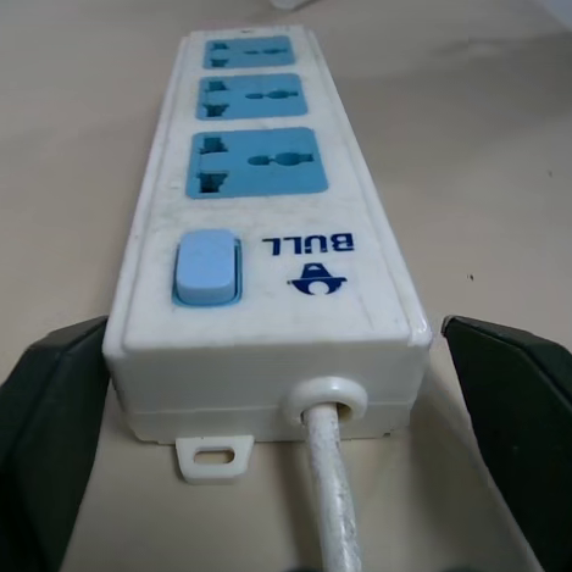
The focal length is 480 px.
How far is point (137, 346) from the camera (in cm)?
8.2
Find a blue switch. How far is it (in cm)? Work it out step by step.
Position in the image: (207, 253)
Opposite edges: (176, 267), (239, 267)
Size in the image = 239 − 176 = 63 px
True size ≈ 1.2 cm
Distance from the camera = focal length × true size ÷ size in the image = 480 × 1.2 ÷ 63 = 9.1 cm
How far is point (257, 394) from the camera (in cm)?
9.0
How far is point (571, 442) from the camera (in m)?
0.064
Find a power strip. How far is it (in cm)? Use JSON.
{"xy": [267, 304], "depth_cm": 8.7}
